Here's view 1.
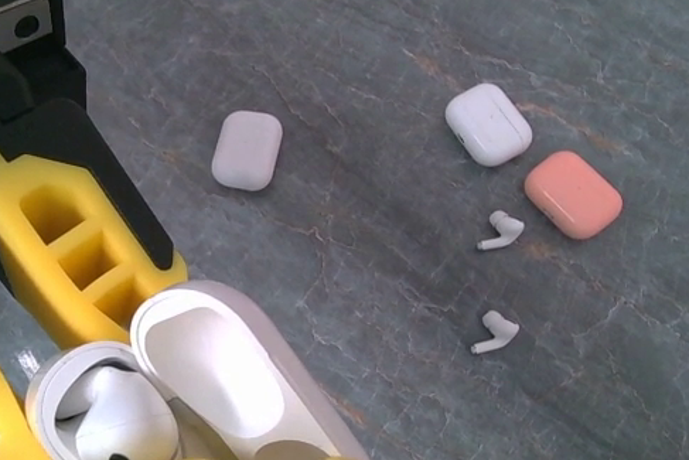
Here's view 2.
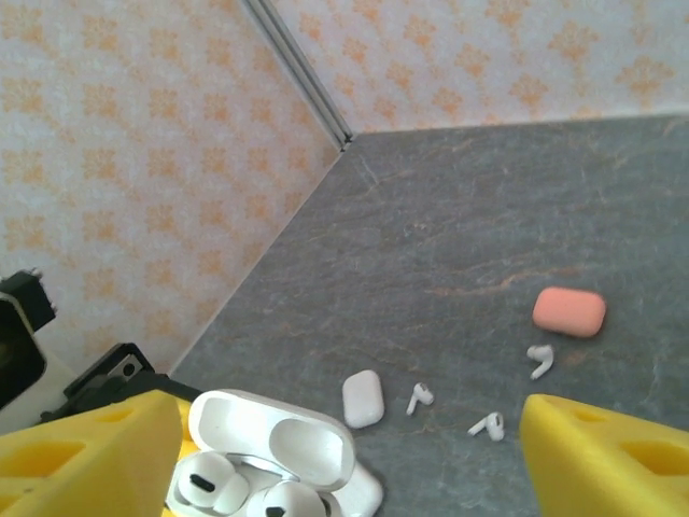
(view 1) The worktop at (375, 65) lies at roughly 42.9 cm from the camera.
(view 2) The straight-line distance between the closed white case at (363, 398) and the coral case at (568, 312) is 22.2 cm.
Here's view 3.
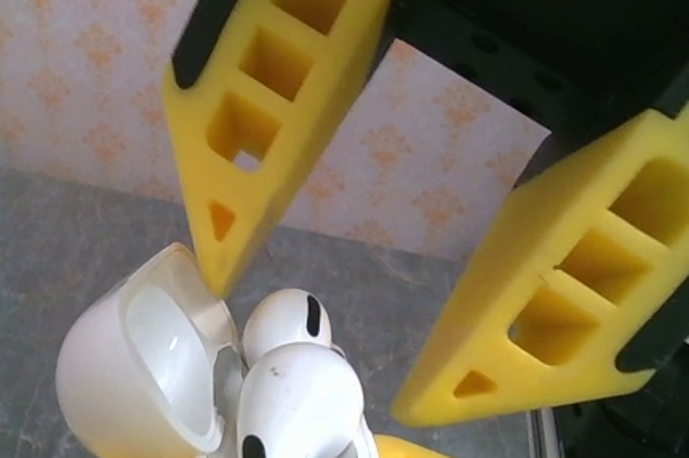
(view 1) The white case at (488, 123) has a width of 4.4 cm.
